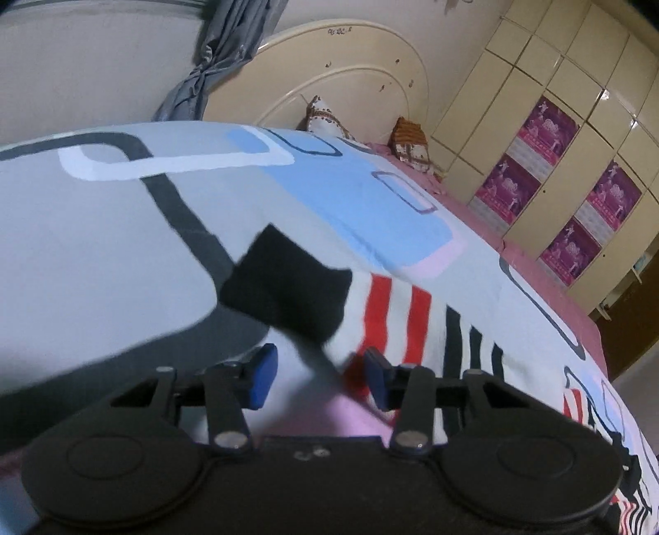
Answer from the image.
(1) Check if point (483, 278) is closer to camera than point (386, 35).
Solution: yep
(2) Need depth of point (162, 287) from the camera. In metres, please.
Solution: Looks like 0.154 m.
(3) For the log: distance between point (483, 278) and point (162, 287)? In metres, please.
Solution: ~0.376 m
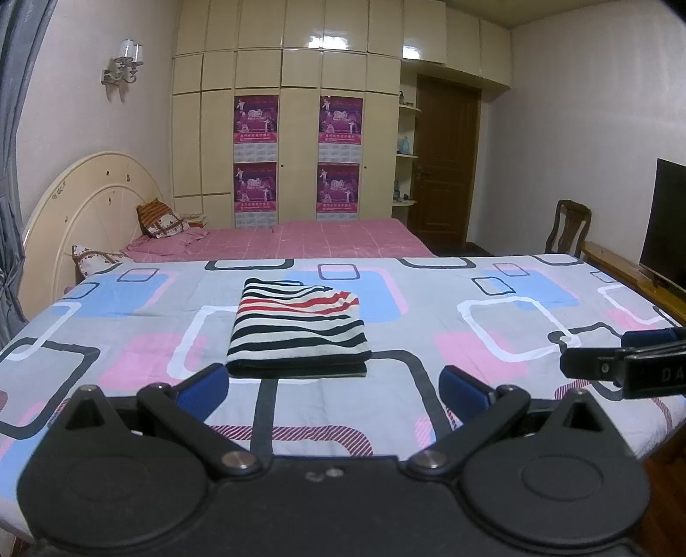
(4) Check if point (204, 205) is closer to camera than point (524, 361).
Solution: nope
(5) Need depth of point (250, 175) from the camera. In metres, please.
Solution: Looks like 2.708 m.
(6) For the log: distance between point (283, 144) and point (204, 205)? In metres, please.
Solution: ~0.898 m
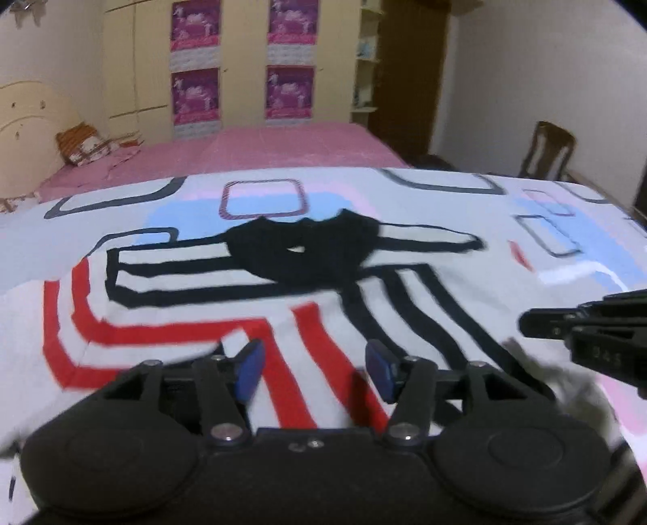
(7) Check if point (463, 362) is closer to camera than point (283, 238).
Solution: yep
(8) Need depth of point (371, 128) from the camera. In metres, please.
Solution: Looks like 2.851 m.
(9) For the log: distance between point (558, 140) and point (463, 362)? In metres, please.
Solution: ~2.420 m
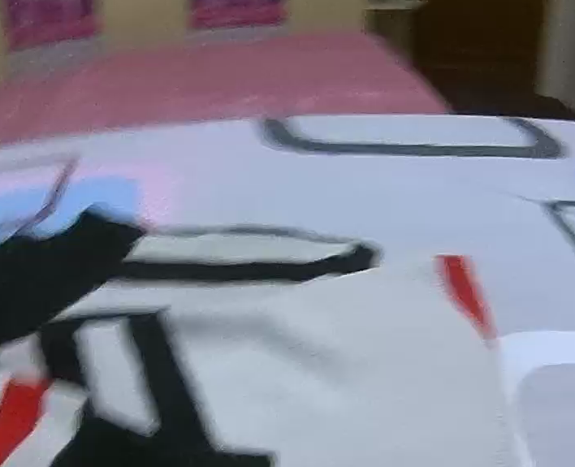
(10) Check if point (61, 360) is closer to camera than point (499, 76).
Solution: yep
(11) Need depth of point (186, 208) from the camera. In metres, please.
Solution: Looks like 0.365 m.
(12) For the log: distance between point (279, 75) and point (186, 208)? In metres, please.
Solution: ~1.235 m
